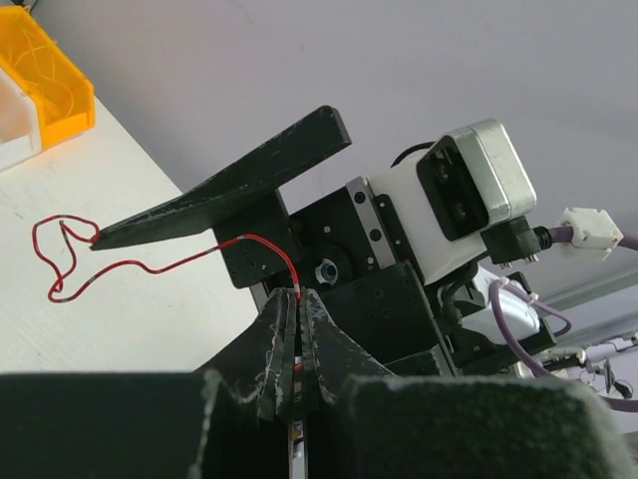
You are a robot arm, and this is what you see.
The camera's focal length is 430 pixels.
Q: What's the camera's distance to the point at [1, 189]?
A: The point at [1, 189] sits about 52.1 cm away.
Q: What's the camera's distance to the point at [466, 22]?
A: The point at [466, 22] sits about 61.3 cm away.
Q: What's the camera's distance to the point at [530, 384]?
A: The point at [530, 384] sits about 3.3 cm away.
